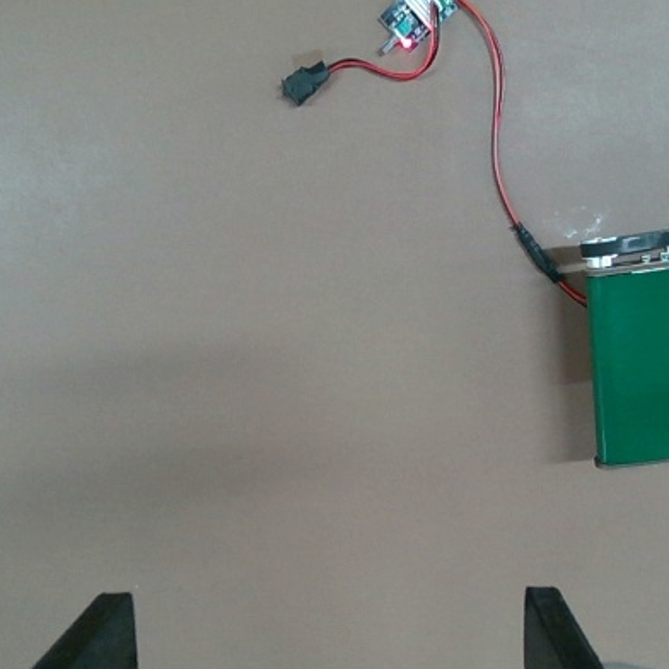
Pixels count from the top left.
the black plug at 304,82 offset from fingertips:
45 millimeters to the left / 242 millimeters up / 367 millimeters forward.
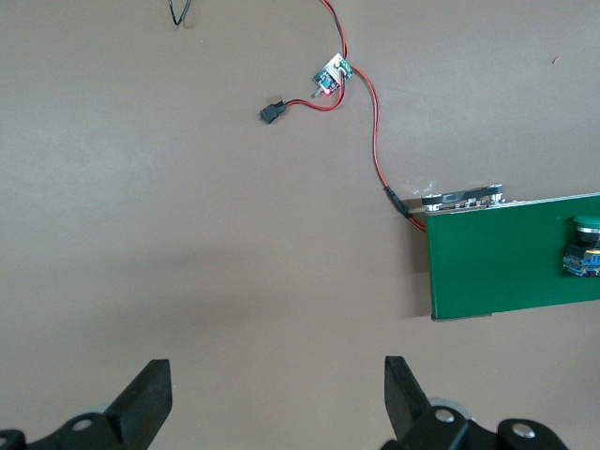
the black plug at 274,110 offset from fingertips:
32 millimeters to the left / 202 millimeters up / 379 millimeters forward.
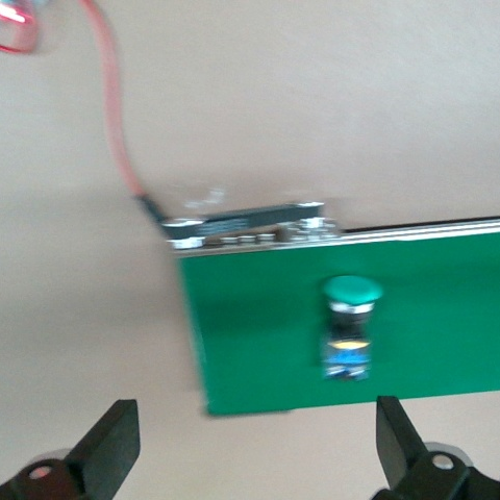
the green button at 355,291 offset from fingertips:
64 millimeters to the right / 21 millimeters up / 152 millimeters forward.
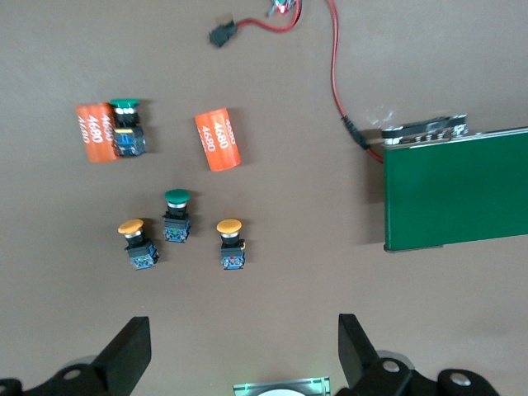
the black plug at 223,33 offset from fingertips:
47 millimeters to the left / 260 millimeters up / 277 millimeters forward.
